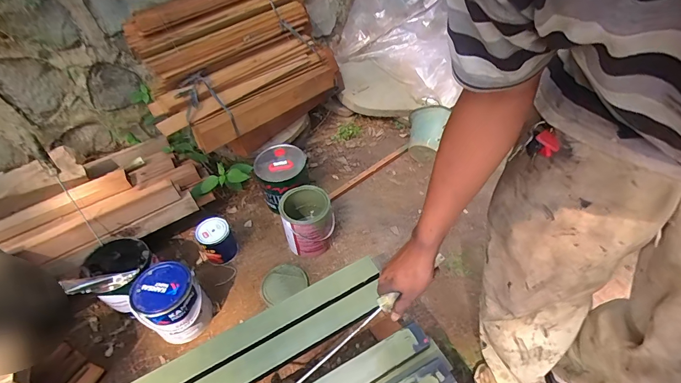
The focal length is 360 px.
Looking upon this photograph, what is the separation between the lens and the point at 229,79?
1291mm

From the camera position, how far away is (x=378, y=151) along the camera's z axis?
160.0 centimetres

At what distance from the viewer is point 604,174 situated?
1.486 ft

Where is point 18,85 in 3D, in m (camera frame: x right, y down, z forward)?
(-1.068, -0.351, 1.198)

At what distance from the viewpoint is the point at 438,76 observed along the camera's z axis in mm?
1606

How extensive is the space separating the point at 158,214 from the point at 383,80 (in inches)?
45.66

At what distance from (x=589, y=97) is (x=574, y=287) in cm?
33.0

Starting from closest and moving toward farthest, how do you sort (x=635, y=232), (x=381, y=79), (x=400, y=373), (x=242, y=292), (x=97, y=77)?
(x=635, y=232) → (x=400, y=373) → (x=242, y=292) → (x=97, y=77) → (x=381, y=79)

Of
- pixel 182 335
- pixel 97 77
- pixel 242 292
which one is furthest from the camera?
pixel 97 77

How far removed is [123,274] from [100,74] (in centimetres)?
77.0

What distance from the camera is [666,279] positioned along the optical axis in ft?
1.57

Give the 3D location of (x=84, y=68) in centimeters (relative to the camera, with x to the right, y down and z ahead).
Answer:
(-89.9, -43.2, 126.6)

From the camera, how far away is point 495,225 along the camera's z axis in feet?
2.07

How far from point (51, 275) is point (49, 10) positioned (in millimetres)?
821

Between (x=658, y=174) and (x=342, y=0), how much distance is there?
192.6 centimetres

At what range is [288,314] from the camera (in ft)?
2.71

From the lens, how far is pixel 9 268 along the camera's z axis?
1.04 metres

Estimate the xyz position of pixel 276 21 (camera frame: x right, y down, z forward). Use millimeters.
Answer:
(-247, -652, 1387)

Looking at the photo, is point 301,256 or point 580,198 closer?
point 580,198

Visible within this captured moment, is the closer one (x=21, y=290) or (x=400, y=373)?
(x=400, y=373)

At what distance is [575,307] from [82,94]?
63.61 inches

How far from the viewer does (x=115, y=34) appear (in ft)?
4.11

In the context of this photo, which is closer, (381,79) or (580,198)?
(580,198)
